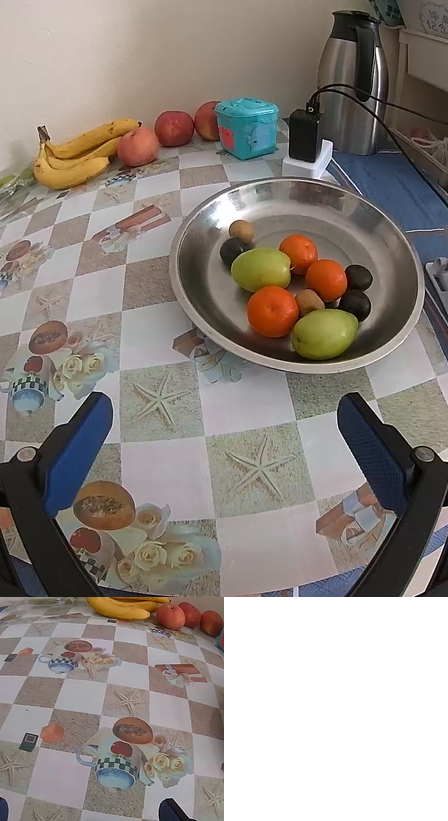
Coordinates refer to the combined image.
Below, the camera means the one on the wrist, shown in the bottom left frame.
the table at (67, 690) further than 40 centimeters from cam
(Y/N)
N
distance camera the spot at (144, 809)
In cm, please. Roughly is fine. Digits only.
18
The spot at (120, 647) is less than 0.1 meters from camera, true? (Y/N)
N
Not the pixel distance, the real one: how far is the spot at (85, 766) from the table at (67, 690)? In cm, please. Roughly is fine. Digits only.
12
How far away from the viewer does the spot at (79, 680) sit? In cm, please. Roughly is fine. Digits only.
28
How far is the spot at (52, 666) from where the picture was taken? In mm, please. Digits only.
298
